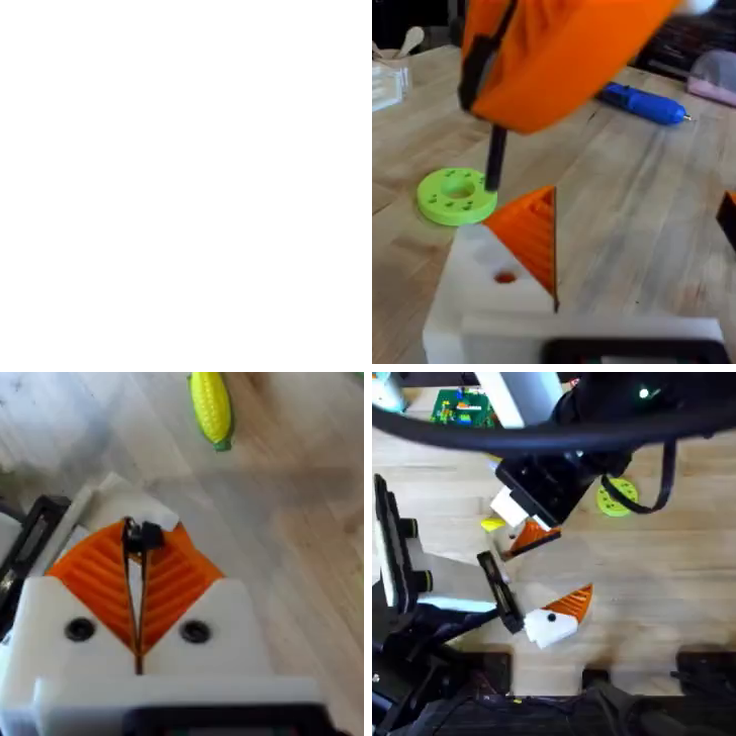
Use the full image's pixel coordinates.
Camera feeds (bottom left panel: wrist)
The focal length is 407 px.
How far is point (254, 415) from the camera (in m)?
0.41
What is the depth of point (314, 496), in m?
0.41
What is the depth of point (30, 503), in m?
0.46
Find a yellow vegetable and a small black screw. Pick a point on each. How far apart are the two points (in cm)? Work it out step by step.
Yellow vegetable: at (210, 397), depth ~ 38.4 cm
Small black screw: at (142, 536), depth ~ 17.9 cm
Gap across the image ~ 14.6 cm
Depth gap = 38.4 - 17.9 = 20.5 cm
Distance = sqrt(gap across the image**2 + depth gap**2) = sqrt(14.6**2 + 20.5**2) = 25.2 cm
